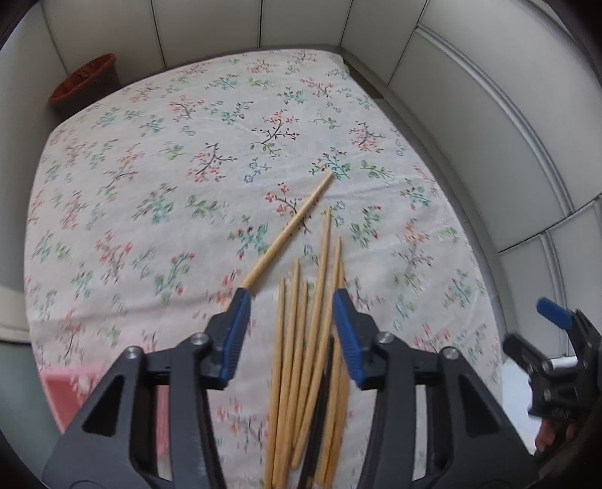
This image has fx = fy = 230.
Operator: Let me know the depth of the spot at pixel 240,223. A rough figure will do. Write numbers in words.
Robot: Two hundred twenty-two millimetres
Operator: Of the spot at pixel 177,169 and the spot at pixel 230,429, which has the smaller depth?
Robot: The spot at pixel 230,429
Operator: I want to know how far the spot at pixel 170,239 is from the camera. A rough figure will do. Write numbers in words.
Robot: Two hundred six millimetres
Operator: What distance separates the spot at pixel 244,214 from the spot at pixel 230,429? A rough figure will do. Write numbers in words.
Robot: Two hundred ten millimetres
Operator: Where along the depth axis is the spot at pixel 222,215, counting from the camera? A rough figure will do. Write numbers in words.
Robot: Two hundred twenty-two millimetres
Operator: In terms of distance to the camera, which is greater: the spot at pixel 244,214 or the spot at pixel 330,335?
Robot: The spot at pixel 244,214
Operator: distance the spot at pixel 330,335 and the spot at pixel 177,169
A rough figure will do. Write numbers in words.
Robot: Two hundred thirty-six millimetres
Operator: Report the point-to-point distance between the spot at pixel 170,239 and the spot at pixel 240,223. A rough figure will do. Write numbers in words.
Robot: Seventy-three millimetres
